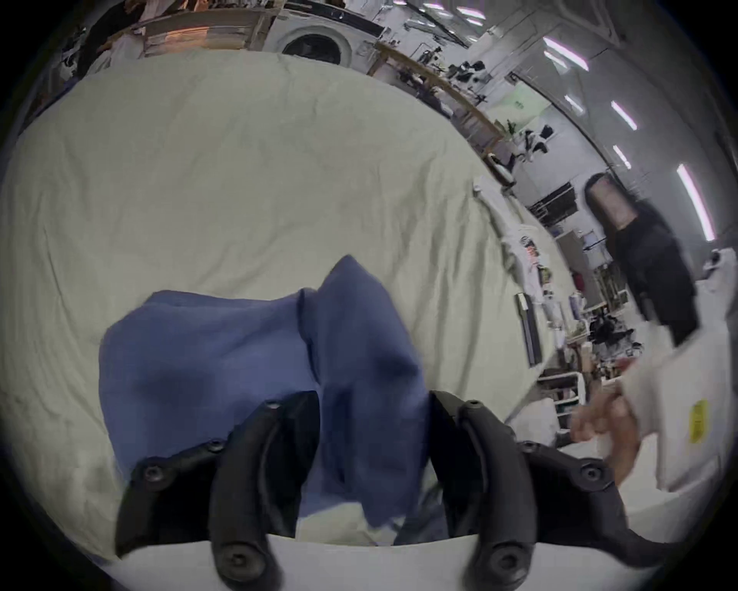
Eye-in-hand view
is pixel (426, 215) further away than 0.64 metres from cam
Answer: no
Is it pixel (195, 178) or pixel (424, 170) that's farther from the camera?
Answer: pixel (424, 170)
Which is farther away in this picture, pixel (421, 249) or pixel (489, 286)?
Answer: pixel (489, 286)
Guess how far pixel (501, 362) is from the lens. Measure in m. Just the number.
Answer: 0.312
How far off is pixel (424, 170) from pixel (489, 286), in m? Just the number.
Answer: 0.259
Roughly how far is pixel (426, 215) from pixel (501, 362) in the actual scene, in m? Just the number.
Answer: 0.271
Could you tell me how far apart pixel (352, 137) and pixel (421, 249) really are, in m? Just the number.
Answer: 0.225
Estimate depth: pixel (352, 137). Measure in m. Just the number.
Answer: 0.306
